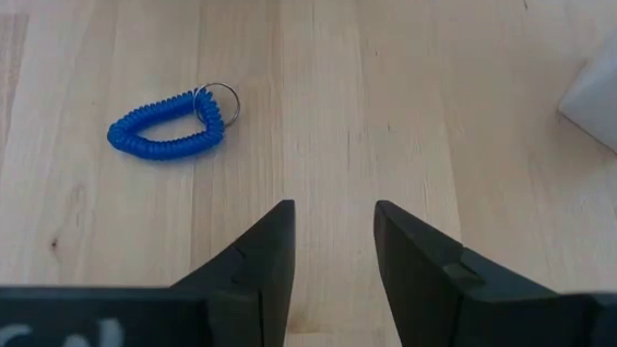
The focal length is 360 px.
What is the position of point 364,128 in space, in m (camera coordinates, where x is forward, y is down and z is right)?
(0.199, -0.025, 0.031)

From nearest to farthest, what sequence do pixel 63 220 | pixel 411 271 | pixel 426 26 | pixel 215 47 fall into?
pixel 411 271
pixel 63 220
pixel 215 47
pixel 426 26

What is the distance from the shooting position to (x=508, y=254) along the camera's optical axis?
0.192 meters

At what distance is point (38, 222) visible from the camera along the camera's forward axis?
6.58 inches

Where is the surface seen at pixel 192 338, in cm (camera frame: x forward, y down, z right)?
(3.6, 1.7, -1.2)

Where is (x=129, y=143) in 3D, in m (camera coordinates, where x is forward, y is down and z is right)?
(0.172, -0.015, -0.088)

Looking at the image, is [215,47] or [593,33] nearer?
[215,47]

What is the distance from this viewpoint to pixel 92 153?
6.99 inches

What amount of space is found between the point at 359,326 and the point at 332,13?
0.176 m

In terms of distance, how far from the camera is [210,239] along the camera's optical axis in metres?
0.175

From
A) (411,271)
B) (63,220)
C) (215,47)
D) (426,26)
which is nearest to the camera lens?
(411,271)

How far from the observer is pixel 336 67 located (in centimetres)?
20.6

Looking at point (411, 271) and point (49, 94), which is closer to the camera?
point (411, 271)

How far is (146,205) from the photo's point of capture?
0.575 ft

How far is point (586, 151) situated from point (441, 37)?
0.357 ft

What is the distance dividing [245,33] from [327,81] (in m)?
0.055

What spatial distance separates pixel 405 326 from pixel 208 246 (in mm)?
115

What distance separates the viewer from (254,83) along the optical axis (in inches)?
7.77

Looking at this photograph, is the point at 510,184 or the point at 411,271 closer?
the point at 411,271

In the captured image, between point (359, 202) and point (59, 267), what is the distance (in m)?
0.149

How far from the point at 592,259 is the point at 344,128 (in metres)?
0.153

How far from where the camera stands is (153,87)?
189 millimetres

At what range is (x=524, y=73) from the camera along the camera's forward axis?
22.1cm
